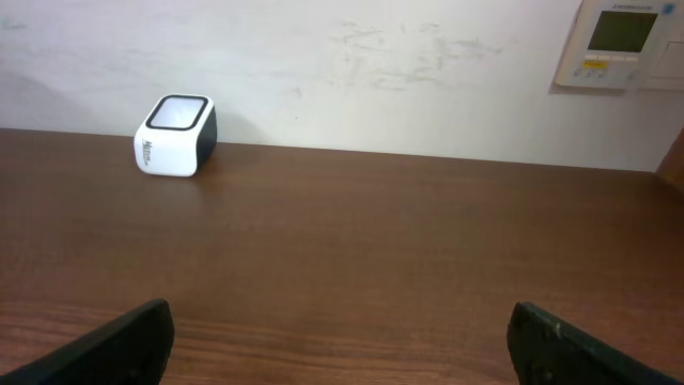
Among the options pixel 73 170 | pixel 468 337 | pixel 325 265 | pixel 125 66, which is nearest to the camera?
pixel 468 337

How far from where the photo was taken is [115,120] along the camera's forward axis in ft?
2.06

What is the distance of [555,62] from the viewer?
561 millimetres

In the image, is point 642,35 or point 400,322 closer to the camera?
point 400,322

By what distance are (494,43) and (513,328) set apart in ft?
1.86

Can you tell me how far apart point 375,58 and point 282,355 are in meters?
0.47

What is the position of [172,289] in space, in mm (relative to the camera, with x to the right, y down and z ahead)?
(-155, 91, 321)

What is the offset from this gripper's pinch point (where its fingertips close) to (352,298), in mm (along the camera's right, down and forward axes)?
(13, 66, 229)

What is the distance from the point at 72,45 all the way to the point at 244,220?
0.45m

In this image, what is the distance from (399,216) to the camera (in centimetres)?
45.2

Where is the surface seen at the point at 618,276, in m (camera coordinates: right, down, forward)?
(0.304, 0.093, 0.374)

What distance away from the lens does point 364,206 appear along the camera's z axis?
0.47 metres

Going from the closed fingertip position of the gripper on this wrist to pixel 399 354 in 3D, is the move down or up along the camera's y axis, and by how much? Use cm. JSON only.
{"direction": "down", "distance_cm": 9.5}

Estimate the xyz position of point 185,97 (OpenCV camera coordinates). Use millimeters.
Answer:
(-244, -148, 549)

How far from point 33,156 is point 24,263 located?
29.5 cm

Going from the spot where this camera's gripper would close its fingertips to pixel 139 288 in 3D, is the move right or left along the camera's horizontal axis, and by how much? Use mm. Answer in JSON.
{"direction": "left", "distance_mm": 185}

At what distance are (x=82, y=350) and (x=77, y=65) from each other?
0.69m

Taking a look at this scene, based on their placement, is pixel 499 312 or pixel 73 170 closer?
pixel 499 312

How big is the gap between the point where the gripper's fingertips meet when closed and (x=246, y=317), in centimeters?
23.1

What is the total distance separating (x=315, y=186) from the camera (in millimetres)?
509

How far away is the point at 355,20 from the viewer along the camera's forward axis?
0.54 meters

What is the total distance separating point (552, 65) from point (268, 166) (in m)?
0.49

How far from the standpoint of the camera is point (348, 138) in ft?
2.07

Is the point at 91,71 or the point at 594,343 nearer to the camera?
the point at 594,343

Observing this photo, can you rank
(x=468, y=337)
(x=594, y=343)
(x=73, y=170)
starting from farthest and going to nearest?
(x=73, y=170) > (x=468, y=337) > (x=594, y=343)

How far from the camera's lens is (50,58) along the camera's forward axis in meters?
0.58

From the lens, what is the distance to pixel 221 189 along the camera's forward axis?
1.597ft
